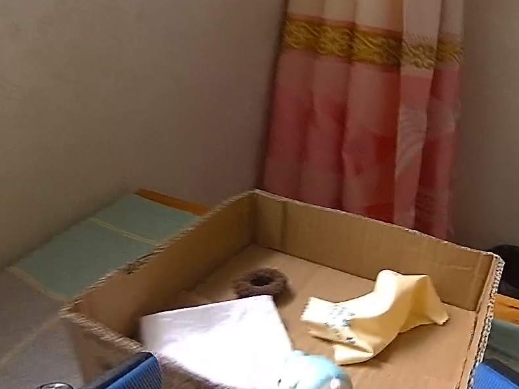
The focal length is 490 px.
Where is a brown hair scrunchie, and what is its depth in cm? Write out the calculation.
Pixel: (264, 281)
Endpoints: (233, 282), (287, 284)
Apparent span = sqrt((287 - 233)^2 + (284 - 282)^2) = 54 px
True span: about 4.8 cm
Distance = focal length * true span / apparent span = 490 * 4.8 / 54 = 43.6 cm
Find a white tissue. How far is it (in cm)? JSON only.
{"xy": [232, 342], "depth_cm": 35.6}
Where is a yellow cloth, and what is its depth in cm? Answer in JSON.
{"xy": [362, 325], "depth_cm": 37.2}
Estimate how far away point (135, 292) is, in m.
0.352
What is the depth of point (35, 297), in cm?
40.7
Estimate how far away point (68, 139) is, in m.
0.492
